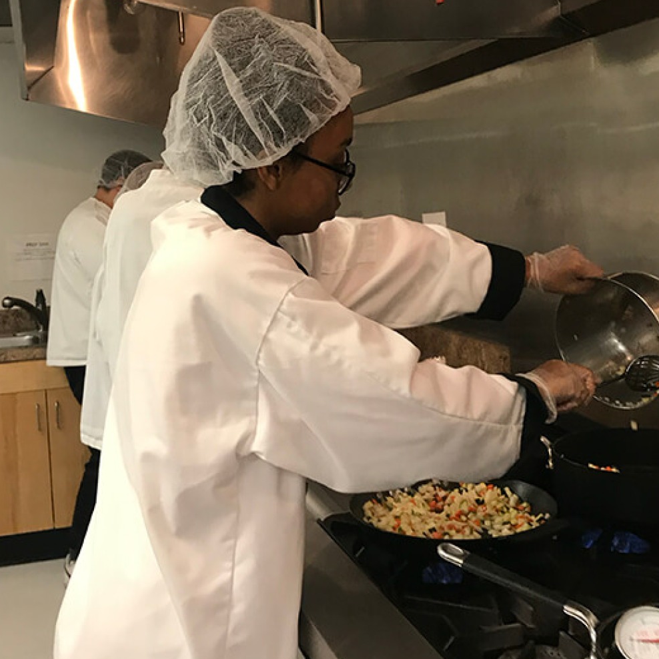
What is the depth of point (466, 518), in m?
1.08
